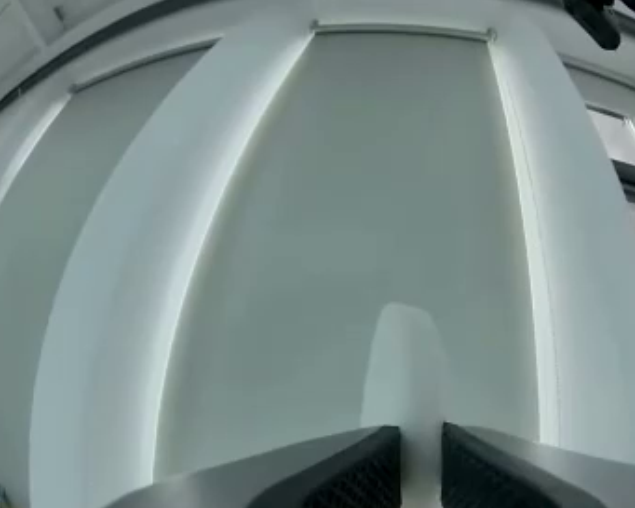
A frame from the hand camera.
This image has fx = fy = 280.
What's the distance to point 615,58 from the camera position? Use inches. 29.8 in.
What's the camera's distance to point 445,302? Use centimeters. I'd estimate 51.9 cm.
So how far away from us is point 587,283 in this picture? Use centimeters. Point 587,283 sits about 31.9 cm away.
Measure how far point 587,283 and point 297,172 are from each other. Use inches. Approximately 28.5 in.
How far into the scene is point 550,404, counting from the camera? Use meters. Roughly 0.344 m.
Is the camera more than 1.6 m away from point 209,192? No
